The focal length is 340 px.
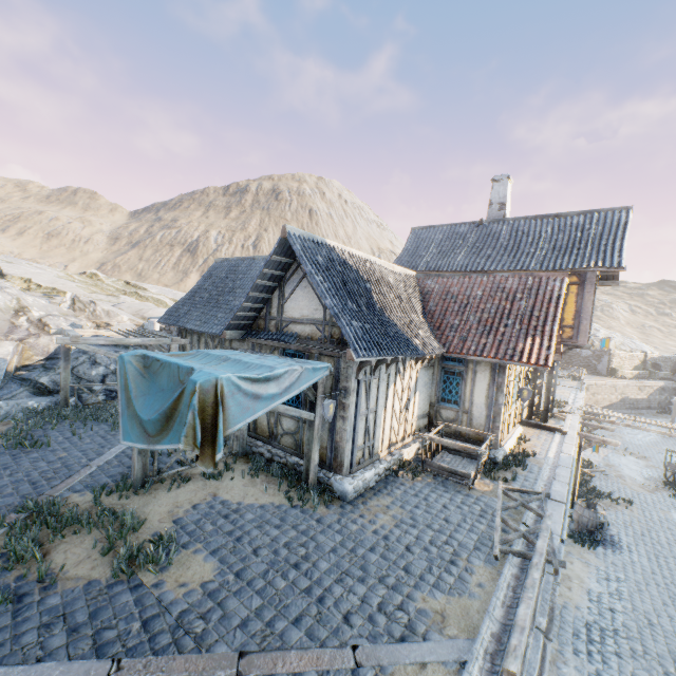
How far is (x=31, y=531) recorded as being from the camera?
19.5 feet

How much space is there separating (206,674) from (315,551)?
2460mm

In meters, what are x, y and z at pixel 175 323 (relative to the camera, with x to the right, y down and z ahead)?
(-6.21, -0.55, 12.95)

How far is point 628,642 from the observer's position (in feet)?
24.7

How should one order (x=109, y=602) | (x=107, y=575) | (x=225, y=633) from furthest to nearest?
(x=107, y=575) > (x=109, y=602) > (x=225, y=633)

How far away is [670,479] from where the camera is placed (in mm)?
19141

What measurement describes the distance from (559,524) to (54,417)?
14.7 meters

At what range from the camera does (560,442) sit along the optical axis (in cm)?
1355

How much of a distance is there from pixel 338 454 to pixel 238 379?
3.66 metres

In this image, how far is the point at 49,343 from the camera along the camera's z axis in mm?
15031

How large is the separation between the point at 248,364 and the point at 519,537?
6589mm

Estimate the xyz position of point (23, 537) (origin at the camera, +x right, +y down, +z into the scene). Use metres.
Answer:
(-5.14, 3.26, 5.53)

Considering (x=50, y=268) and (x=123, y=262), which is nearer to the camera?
(x=50, y=268)

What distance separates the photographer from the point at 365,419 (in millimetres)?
8742

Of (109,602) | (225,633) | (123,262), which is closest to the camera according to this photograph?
(225,633)

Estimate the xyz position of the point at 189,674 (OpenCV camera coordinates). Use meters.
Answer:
(-1.71, 3.89, 3.90)

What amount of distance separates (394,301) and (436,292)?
3116 millimetres

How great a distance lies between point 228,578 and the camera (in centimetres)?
535

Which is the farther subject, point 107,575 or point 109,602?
point 107,575

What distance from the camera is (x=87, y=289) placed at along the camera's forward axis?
24.6m

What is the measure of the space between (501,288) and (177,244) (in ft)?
260

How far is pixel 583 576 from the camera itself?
10.2 metres

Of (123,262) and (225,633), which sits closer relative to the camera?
(225,633)
